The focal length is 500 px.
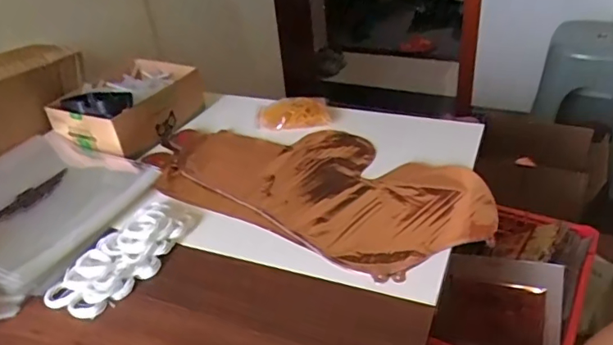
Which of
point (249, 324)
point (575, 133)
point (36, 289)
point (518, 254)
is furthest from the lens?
point (575, 133)

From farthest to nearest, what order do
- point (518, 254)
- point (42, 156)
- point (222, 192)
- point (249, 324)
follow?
point (518, 254) > point (42, 156) > point (222, 192) > point (249, 324)

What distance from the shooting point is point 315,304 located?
18.27 inches

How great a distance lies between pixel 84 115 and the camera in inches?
25.91

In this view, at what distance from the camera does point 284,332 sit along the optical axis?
43.9 centimetres

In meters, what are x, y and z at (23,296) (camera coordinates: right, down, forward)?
(-0.272, 0.119, 0.498)

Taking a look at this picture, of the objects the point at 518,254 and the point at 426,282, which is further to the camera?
the point at 518,254

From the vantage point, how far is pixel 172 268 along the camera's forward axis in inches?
20.42

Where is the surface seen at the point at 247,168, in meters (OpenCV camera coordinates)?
(-0.078, -0.005, 0.679)

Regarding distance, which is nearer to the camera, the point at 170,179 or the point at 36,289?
the point at 36,289

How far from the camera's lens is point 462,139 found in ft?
2.469

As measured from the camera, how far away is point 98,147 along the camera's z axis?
26.99 inches

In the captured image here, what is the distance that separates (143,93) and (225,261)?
336mm

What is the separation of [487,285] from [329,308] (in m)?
0.422

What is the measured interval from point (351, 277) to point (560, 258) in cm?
54.7

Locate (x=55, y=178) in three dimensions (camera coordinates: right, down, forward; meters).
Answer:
(-0.315, 0.007, 0.647)

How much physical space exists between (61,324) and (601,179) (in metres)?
1.905

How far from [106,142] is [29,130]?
0.111m

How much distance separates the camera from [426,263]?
49.2 centimetres

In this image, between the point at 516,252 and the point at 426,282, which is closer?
the point at 426,282

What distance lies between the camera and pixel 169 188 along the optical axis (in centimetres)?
63.4

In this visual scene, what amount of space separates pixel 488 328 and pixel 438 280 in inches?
15.12

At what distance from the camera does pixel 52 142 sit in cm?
72.8
